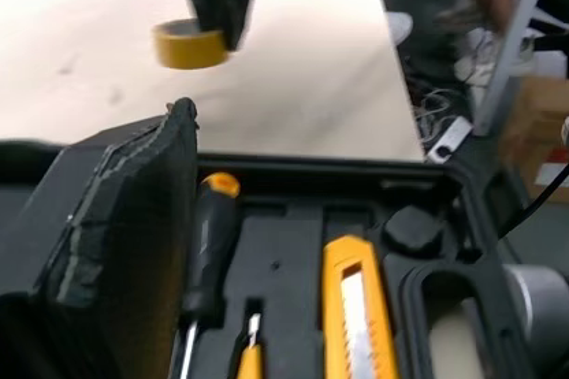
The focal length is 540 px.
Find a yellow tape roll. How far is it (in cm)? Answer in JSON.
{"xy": [185, 47], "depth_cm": 31.9}
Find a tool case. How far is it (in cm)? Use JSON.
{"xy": [78, 378], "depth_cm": 6.0}
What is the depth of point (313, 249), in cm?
24.3
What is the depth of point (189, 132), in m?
0.092
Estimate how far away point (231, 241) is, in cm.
24.2
